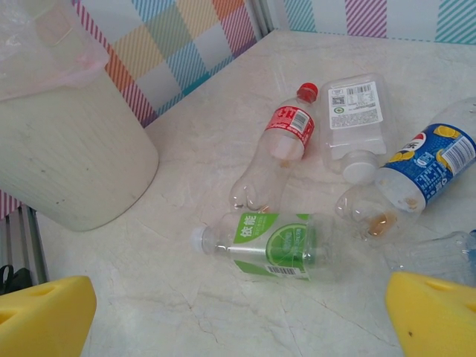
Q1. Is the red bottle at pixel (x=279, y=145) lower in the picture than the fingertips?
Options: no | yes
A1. no

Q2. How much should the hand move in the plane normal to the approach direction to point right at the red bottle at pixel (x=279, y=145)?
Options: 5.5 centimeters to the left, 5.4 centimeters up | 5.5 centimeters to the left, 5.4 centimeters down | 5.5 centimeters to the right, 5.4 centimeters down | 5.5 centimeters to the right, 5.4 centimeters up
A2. 5.5 centimeters to the right, 5.4 centimeters down

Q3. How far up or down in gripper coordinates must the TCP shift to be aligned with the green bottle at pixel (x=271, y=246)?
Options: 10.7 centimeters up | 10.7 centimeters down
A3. 10.7 centimeters down

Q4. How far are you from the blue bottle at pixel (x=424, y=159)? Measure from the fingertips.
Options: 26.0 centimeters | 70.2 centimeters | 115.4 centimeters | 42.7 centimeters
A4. 26.0 centimeters

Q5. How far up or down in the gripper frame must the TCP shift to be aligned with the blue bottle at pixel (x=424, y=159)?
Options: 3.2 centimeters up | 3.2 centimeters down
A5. 3.2 centimeters down

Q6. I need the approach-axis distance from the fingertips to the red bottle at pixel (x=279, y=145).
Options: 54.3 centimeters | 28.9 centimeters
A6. 28.9 centimeters

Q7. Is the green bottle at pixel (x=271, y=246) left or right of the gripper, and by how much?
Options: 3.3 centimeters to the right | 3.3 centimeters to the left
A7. 3.3 centimeters to the right

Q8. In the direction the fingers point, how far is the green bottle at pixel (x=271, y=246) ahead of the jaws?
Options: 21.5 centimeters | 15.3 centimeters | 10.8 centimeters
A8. 15.3 centimeters

